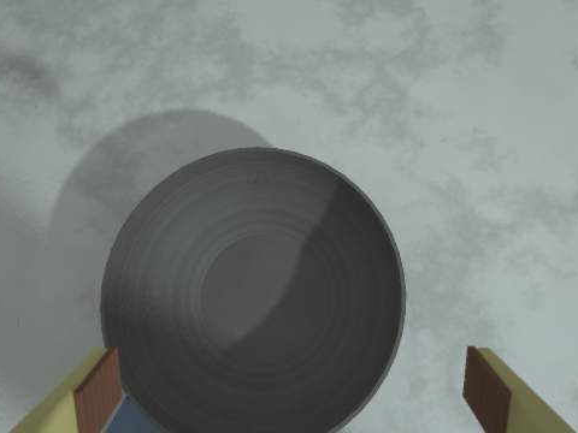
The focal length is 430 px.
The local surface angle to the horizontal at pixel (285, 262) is 0°.
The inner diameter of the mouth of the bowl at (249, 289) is 8.0 in.
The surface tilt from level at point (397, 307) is 79°.
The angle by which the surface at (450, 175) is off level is 0°.
